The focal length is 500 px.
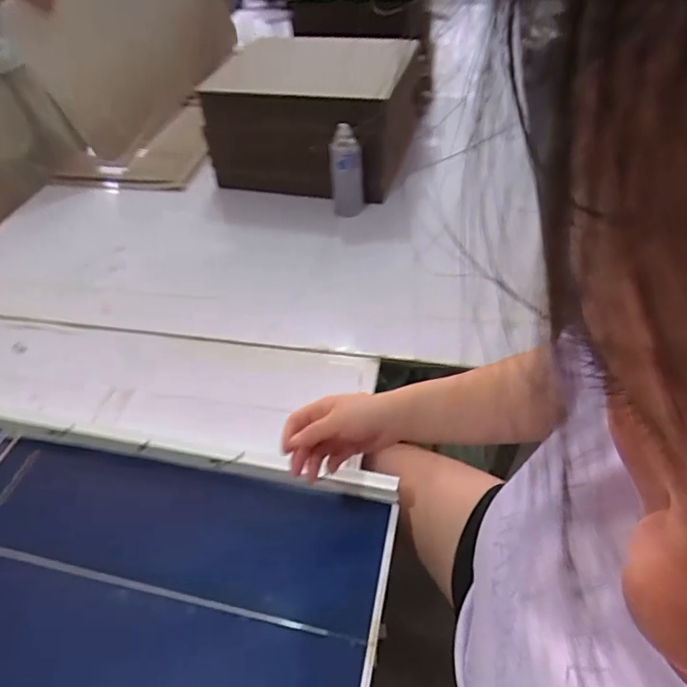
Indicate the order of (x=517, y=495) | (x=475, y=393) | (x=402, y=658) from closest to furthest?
(x=517, y=495) → (x=475, y=393) → (x=402, y=658)

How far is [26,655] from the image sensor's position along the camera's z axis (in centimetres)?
63.4

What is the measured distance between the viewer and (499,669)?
0.299 m

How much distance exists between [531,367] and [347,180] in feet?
2.243

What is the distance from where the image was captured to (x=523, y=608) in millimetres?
297

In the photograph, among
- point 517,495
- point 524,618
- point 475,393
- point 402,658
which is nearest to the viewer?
point 524,618

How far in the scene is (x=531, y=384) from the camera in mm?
513

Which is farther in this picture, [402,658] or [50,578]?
[402,658]

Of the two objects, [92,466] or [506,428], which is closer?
[506,428]

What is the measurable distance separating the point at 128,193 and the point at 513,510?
4.028ft

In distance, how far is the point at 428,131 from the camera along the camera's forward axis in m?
1.306

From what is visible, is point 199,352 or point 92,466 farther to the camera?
point 199,352

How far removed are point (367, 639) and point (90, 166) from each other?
1.384 meters

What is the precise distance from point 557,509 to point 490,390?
0.226m

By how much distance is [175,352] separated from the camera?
0.859 meters

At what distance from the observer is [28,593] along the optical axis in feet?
2.091

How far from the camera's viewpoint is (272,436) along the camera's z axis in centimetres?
75.9

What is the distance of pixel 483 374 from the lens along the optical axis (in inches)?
20.61

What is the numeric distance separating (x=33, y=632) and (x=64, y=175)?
1.227 metres

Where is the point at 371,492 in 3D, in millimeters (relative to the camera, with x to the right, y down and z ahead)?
(37, 191, 644)

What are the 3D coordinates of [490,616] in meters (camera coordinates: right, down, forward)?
(0.094, 0.174, 0.320)

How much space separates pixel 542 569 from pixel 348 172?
0.887m

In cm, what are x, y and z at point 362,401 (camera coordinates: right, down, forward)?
(2.0, 6.3, 54.0)
